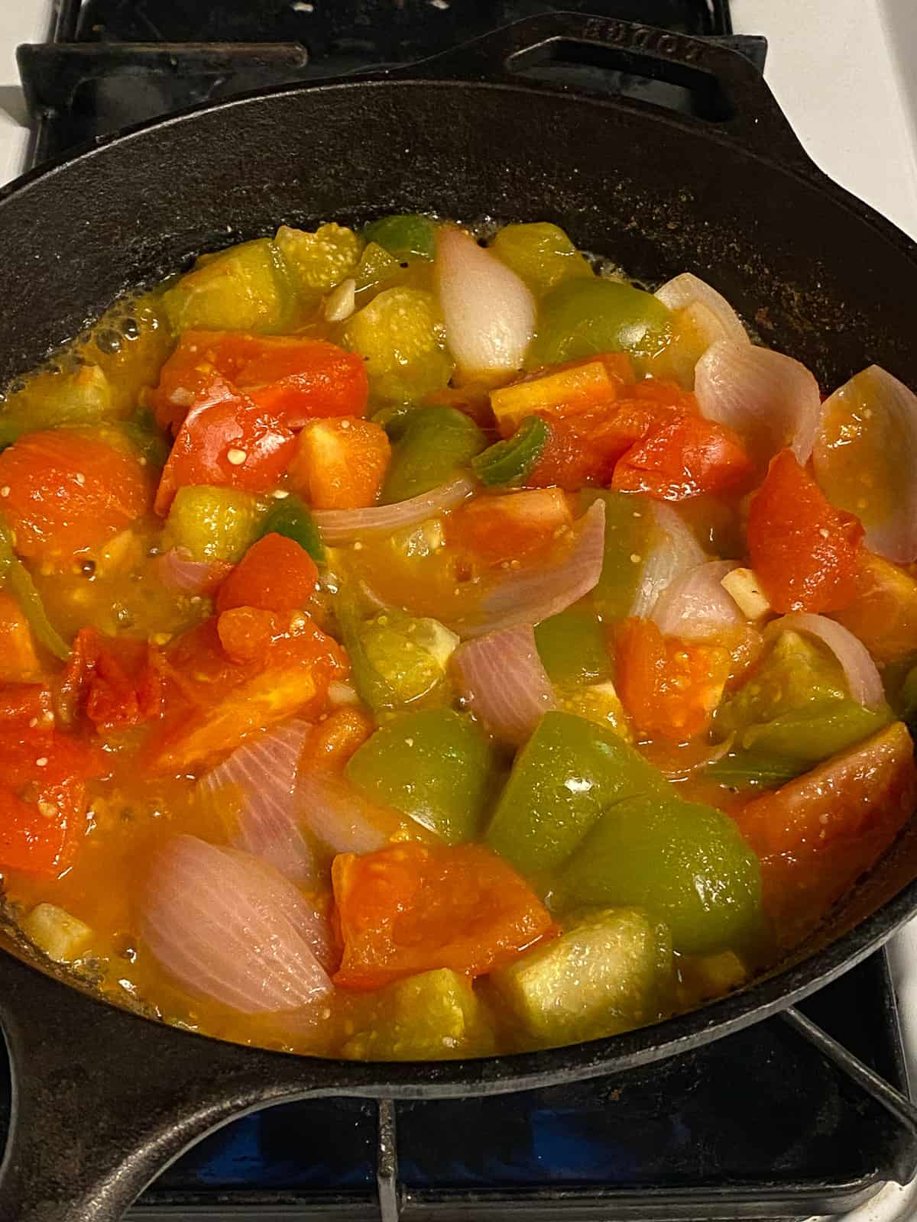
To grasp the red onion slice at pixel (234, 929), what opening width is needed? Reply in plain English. 0.038m or so.
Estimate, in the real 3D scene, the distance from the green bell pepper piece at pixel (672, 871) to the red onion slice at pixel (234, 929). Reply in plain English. roughly 0.113m
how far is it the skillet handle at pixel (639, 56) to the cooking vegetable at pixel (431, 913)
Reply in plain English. Somewhere around 0.289m.
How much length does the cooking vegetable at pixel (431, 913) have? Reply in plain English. Around 0.053m, longest side.
